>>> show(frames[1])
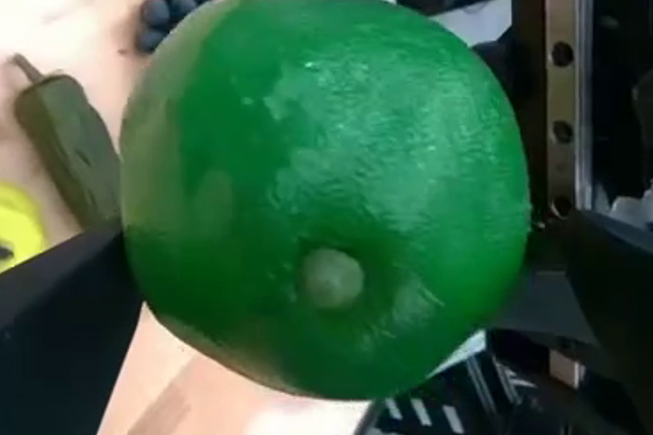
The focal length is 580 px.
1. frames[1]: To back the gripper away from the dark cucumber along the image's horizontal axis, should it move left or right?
right
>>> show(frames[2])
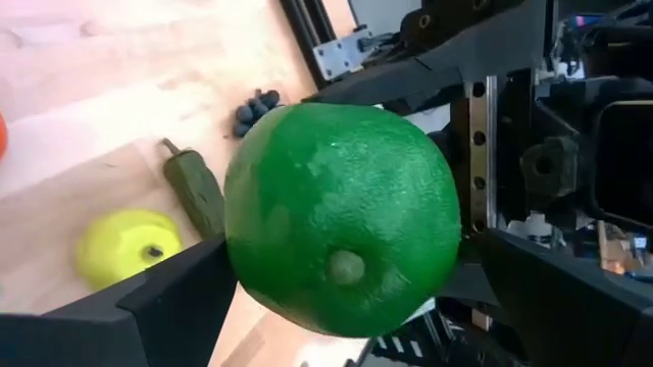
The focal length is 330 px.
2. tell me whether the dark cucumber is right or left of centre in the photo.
left
